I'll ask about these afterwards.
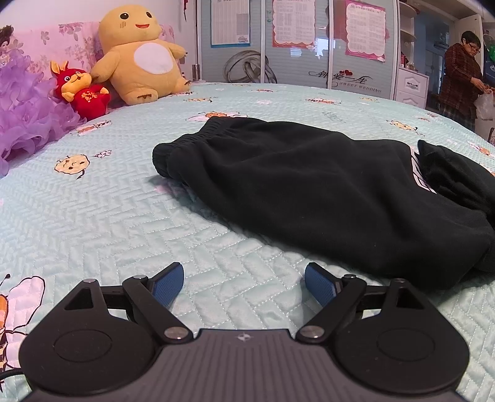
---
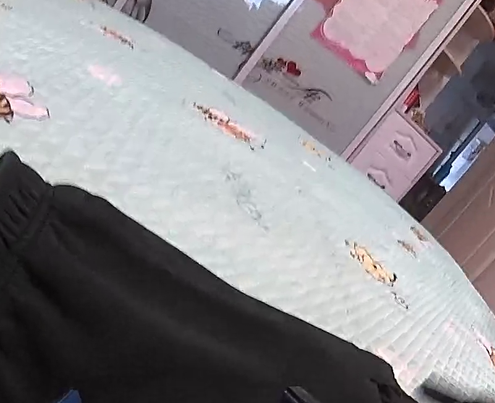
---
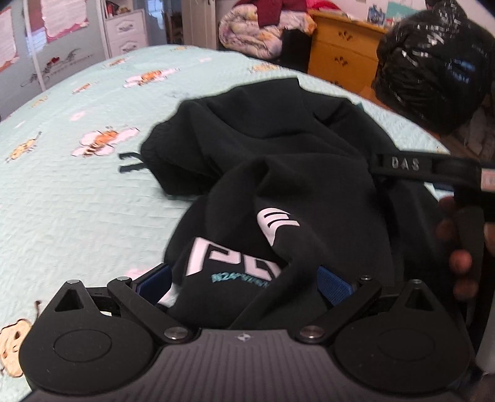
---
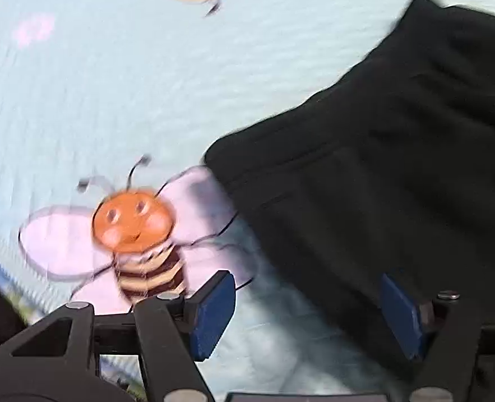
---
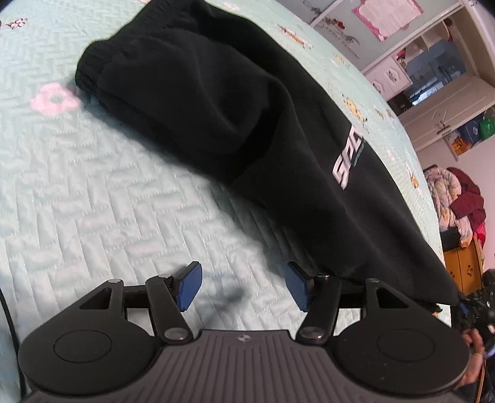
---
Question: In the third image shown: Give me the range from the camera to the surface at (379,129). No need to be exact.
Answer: 23 cm, roughly.

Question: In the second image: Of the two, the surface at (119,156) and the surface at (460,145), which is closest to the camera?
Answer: the surface at (119,156)

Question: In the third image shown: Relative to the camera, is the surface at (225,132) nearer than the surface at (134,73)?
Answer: Yes.

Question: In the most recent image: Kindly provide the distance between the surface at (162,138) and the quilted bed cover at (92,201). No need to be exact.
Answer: Somewhere around 8 cm.

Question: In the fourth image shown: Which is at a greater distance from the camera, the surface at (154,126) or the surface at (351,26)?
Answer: It would be the surface at (351,26).

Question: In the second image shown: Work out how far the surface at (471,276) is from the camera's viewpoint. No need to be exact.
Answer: 250 cm or so.

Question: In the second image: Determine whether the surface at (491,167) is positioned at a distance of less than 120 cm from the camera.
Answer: No.

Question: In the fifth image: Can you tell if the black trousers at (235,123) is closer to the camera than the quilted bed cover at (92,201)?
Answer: No.

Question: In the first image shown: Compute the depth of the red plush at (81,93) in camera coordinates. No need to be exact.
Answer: Roughly 62 cm from the viewpoint.

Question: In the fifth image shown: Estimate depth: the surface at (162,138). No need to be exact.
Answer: Close to 19 cm.

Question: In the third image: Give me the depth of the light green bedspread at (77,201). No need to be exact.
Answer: Looks like 25 cm.

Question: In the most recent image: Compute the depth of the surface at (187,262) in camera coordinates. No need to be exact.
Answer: It's roughly 17 cm from the lens.

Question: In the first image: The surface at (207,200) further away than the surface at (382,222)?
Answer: Yes.

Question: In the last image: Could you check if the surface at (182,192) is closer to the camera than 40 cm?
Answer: Yes.

